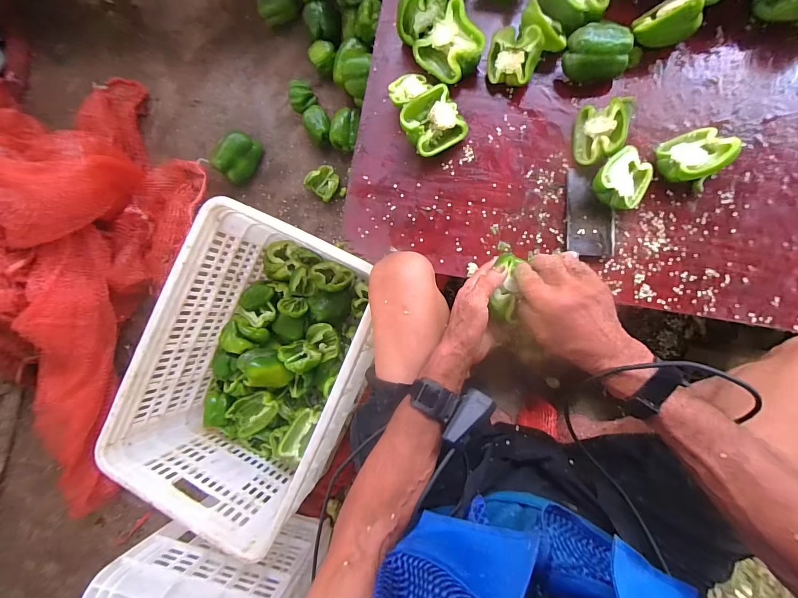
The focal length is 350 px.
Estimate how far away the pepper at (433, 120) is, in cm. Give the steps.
Edge pixels: (417, 96), (448, 148)
Real size ≈ 9.1 cm
Size in the image = √((448 − 417)² + (148 − 96)²) = 61 px
Depth = focal length × real size / size in the image = 350 × 9.1 / 61 = 52.2 cm
